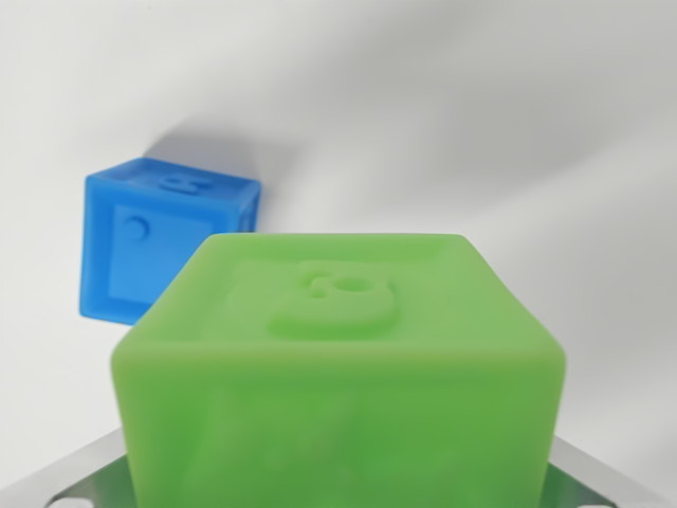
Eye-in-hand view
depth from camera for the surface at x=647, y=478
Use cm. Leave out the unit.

28.1

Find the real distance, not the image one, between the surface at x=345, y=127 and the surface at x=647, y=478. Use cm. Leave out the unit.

23.8

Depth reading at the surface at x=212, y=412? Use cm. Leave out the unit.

7.4

